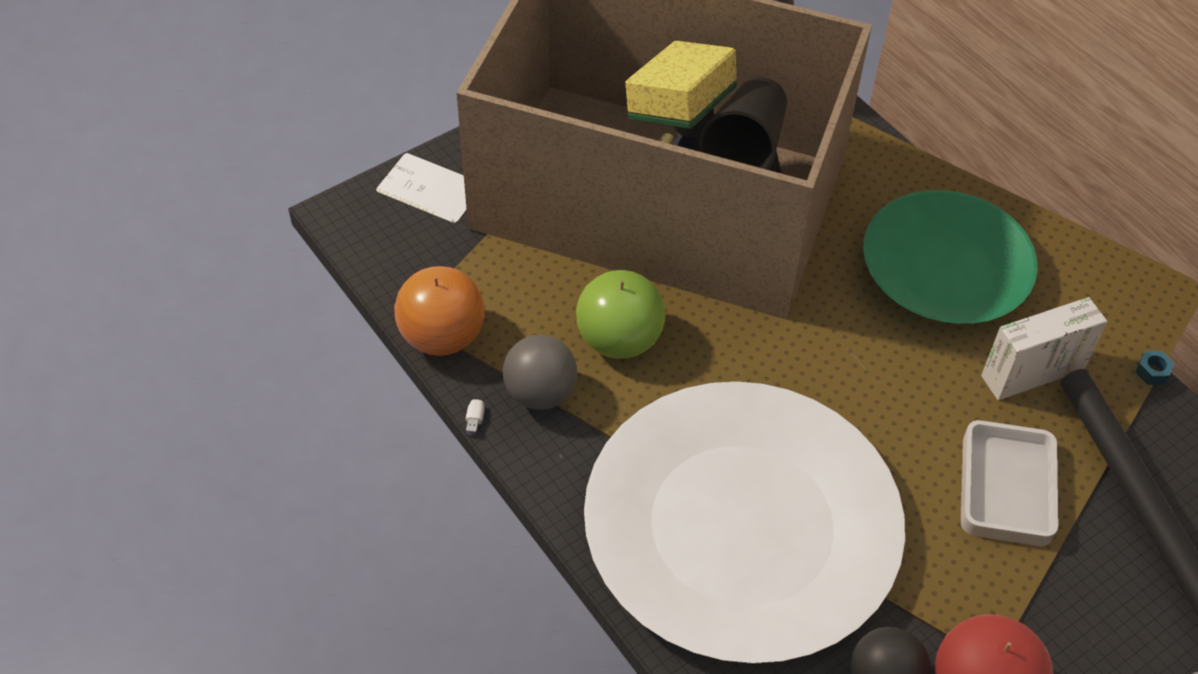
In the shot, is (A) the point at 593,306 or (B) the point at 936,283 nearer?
(A) the point at 593,306

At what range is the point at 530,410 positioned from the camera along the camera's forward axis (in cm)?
124.4

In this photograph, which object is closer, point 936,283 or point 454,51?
point 936,283

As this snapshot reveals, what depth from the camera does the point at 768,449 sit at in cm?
121.7

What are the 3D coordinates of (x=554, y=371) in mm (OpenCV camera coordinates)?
(-35, 28, 1199)

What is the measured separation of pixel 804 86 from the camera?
1.349 m

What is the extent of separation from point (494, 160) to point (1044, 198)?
74.7 centimetres

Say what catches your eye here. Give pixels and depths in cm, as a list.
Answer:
- box [1043, 348]: 121.1 cm
- ball [540, 372]: 119.6 cm

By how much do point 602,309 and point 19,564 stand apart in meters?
1.137

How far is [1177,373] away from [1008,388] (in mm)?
520

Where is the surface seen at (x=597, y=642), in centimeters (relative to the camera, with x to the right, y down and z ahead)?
(-0.2, 39.6, 193.8)

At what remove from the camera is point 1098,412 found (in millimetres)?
1219

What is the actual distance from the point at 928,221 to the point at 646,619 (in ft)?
1.579

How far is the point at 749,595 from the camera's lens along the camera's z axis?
1139mm

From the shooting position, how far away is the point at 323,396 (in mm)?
2159

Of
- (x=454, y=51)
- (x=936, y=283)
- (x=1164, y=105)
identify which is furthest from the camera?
(x=454, y=51)

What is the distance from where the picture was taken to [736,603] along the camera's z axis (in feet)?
3.723

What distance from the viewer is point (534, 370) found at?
1.196m
